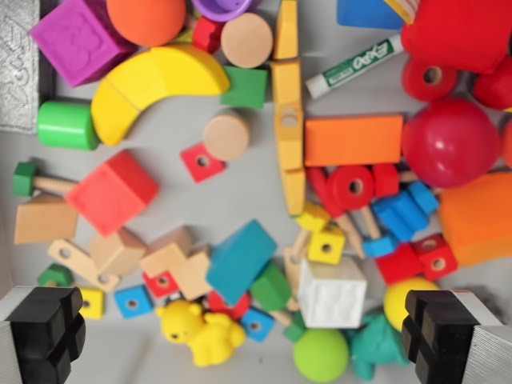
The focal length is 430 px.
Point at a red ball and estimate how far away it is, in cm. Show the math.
Pixel: (450, 141)
Opposite edges: (422, 108), (477, 177)
Apparent size = √((477 − 422)² + (177 − 108)²) = 88 px
Actual size ≈ 7.1 cm
Distance = focal length × actual size ÷ apparent size = 430 × 7.1 ÷ 88 = 34.7 cm
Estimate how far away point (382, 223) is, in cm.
43.6
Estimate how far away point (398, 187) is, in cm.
41.5
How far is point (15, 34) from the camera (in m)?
0.354
